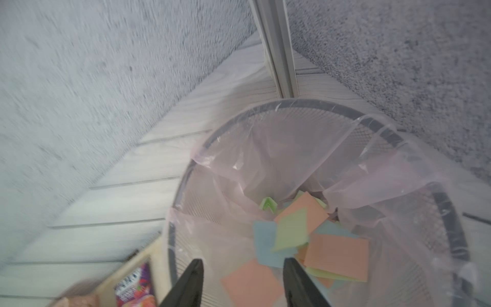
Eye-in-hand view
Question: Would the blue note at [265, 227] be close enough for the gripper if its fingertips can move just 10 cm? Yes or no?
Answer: No

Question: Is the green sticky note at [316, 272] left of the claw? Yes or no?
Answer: No

